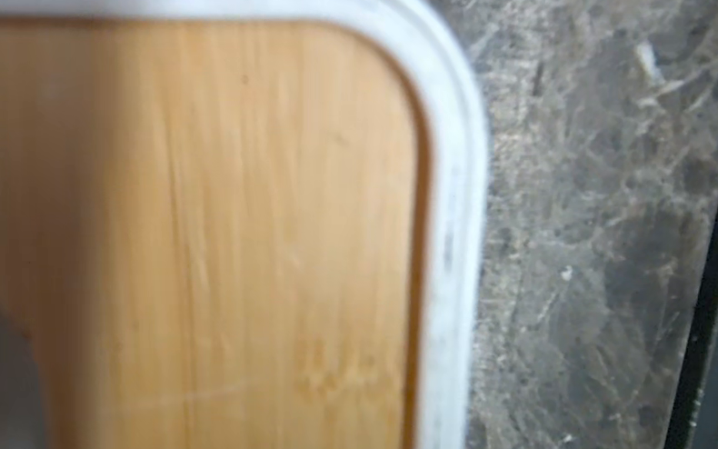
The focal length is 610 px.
In terms of distance to the camera, which is greater: the spot at pixel (357, 83) or the spot at pixel (532, 353)? the spot at pixel (532, 353)
Compare the spot at pixel (281, 230) with the spot at pixel (611, 439): which one is closer to the camera? the spot at pixel (281, 230)
Estimate, in the real 3D scene, the distance from the spot at pixel (223, 283) to the spot at pixel (611, 439). No need to be exact. approx. 17 cm
